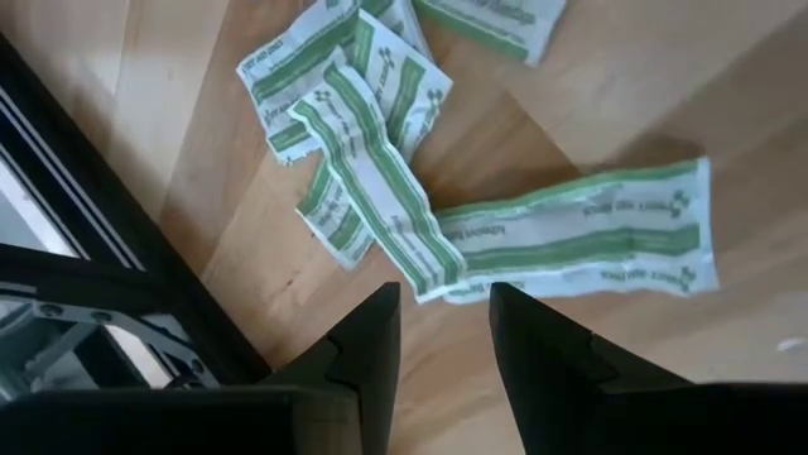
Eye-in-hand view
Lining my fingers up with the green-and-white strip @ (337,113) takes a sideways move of 3.7cm to the left.
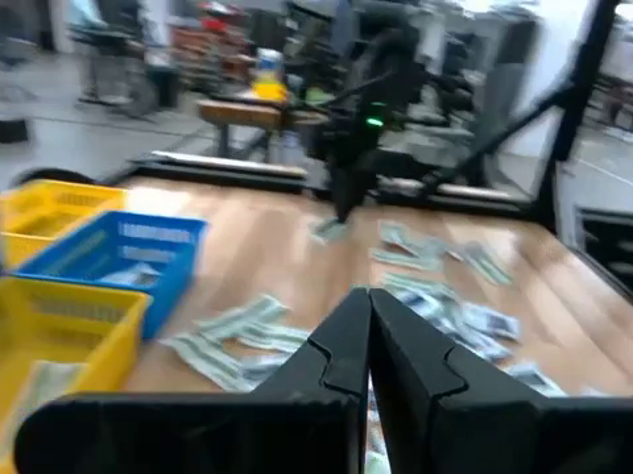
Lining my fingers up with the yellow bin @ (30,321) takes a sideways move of 24.3cm to the left.
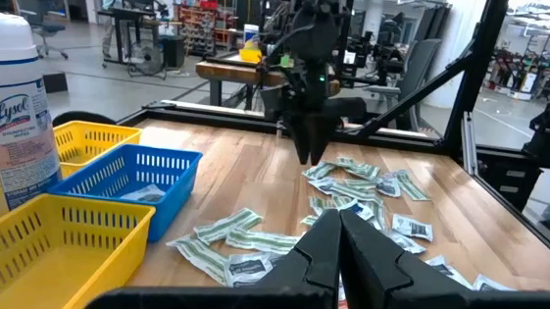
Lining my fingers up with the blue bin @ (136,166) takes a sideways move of 25.9cm to the left.
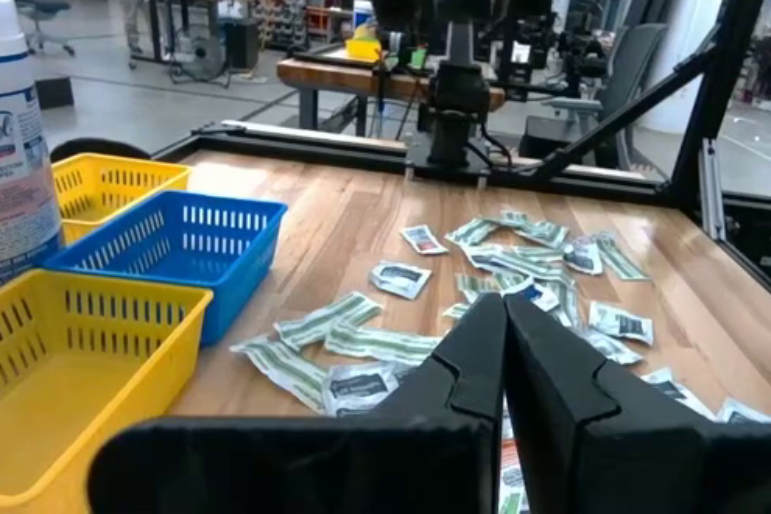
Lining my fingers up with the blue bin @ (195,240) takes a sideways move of 24.8cm to the left.
